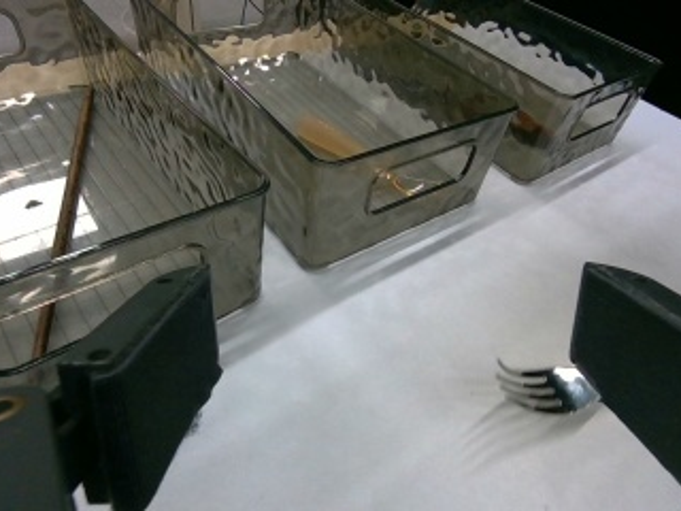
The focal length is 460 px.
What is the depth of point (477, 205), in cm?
33.5
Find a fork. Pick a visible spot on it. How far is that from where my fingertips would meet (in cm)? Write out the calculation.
Where the fingertips would meet: at (401, 282), depth ≈ 11.2 cm
Fork: at (552, 388), depth ≈ 22.3 cm
Forward = object depth - fingertip depth = 22.3 - 11.2 = 11.1 cm
Right of the fingertips ≈ 8.4 cm
Down from the fingertips ≈ 5.8 cm
Distance = sqrt(forward^2 + right^2 + down^2) = sqrt(11.1^2 + 8.4^2 + 5.8^2) = 15.1 cm
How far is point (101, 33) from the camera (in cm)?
28.9
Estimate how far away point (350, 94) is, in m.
0.41
